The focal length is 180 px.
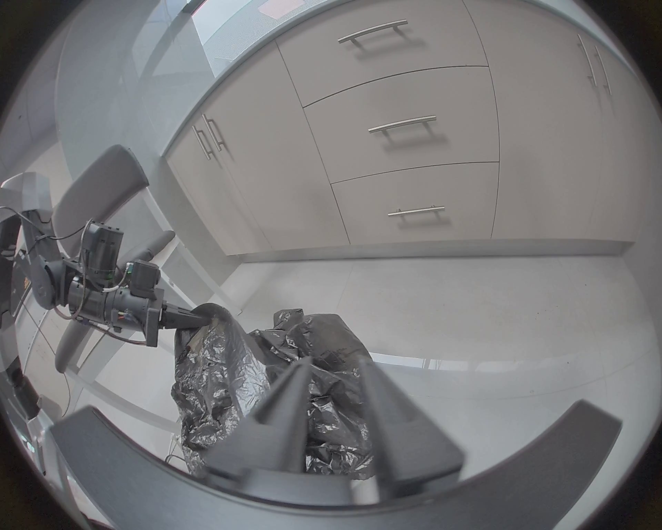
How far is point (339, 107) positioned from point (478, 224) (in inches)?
18.83

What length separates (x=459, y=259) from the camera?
0.54 meters

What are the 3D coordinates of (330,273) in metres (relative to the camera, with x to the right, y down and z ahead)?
(-0.001, 0.032, 0.729)

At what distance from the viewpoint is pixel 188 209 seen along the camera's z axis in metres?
0.77

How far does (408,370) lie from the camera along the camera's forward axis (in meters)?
0.36

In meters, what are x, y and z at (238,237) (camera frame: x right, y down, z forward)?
(-0.461, -0.141, 0.826)

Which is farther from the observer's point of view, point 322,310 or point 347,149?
point 322,310

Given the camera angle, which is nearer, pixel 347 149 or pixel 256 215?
pixel 347 149

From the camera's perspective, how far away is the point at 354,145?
15.62 inches

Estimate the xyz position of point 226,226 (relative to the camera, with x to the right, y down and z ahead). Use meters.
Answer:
(-0.521, -0.194, 0.800)

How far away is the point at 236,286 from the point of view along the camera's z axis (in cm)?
90.2

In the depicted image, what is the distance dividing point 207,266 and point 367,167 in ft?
3.15

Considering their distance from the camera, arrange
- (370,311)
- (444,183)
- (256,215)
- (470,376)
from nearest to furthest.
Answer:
(470,376)
(444,183)
(370,311)
(256,215)

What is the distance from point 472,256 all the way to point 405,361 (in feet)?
1.46

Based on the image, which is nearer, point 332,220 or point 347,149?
point 347,149

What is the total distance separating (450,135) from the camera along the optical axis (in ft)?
0.98

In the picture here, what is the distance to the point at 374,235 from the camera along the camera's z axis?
0.57m

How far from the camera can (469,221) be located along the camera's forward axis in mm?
413

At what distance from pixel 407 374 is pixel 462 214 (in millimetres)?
434

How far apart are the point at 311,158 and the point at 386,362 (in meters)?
0.58

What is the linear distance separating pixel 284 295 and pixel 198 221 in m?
0.66

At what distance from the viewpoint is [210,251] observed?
35.45 inches

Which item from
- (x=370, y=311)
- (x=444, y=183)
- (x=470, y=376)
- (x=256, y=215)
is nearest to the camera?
(x=470, y=376)
